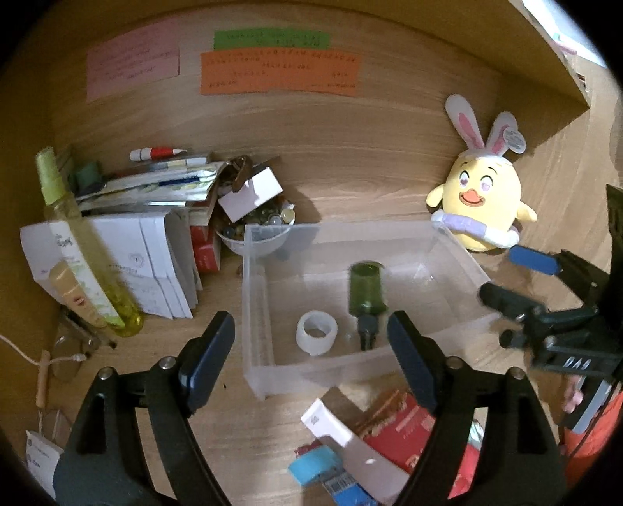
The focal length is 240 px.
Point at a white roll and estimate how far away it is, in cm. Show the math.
Pixel: (319, 320)
Edge pixels: (298, 323), (334, 341)
Apparent size = sqrt((334 - 298)**2 + (341 - 323)**2) = 40 px
Physical size ~ 3.8 cm
Depth = focal length * physical size / apparent size = 240 * 3.8 / 40 = 22.8 cm
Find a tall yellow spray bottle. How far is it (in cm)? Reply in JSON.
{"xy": [122, 317], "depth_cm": 19.5}
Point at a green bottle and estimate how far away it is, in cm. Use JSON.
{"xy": [366, 303], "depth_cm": 23.1}
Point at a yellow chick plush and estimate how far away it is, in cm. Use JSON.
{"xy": [479, 195], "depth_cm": 30.9}
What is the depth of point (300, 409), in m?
0.181
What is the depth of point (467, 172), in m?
0.325
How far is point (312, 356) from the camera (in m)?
0.222
